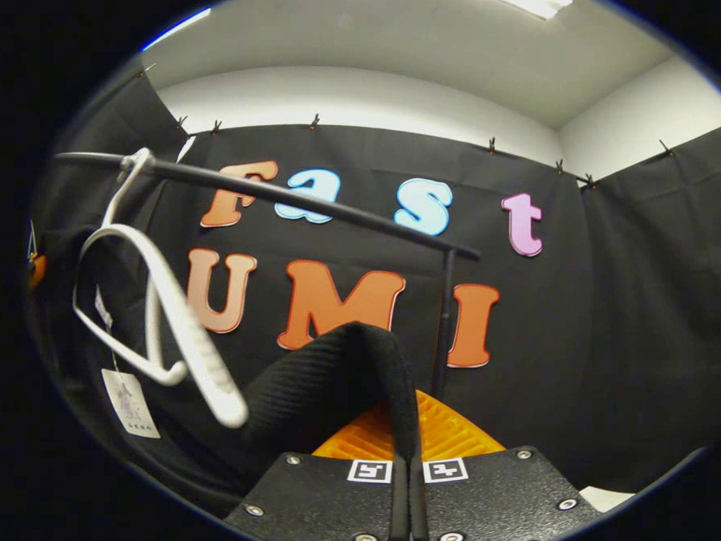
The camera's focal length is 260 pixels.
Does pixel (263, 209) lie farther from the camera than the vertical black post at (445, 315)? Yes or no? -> Yes.
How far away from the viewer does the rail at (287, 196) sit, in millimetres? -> 232mm.
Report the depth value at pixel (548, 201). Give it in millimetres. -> 824mm.
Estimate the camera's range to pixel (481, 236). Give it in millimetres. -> 793mm.
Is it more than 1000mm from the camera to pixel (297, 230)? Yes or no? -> No.
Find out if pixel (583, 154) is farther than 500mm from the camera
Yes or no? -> Yes.
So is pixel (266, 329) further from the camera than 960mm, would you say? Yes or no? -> No.
